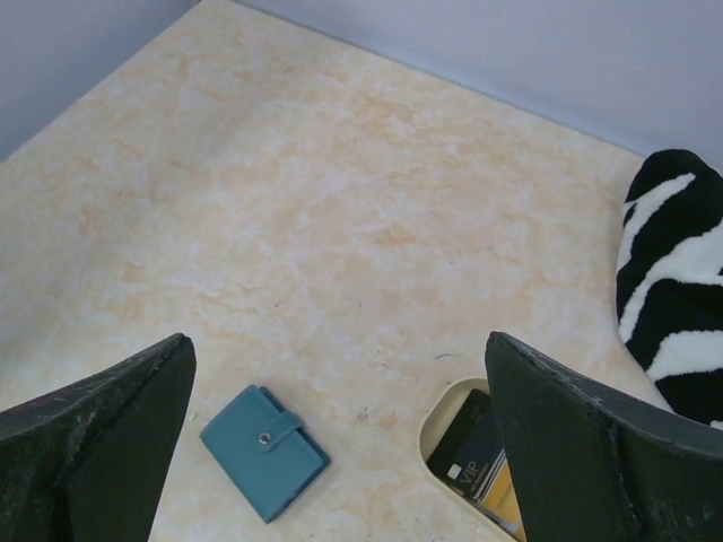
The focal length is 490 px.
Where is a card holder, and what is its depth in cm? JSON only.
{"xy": [267, 454], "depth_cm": 43.9}
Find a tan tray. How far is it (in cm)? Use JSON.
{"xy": [446, 407], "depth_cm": 44.7}
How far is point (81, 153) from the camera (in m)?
0.69
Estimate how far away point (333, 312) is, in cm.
52.6
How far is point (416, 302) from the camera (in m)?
0.52
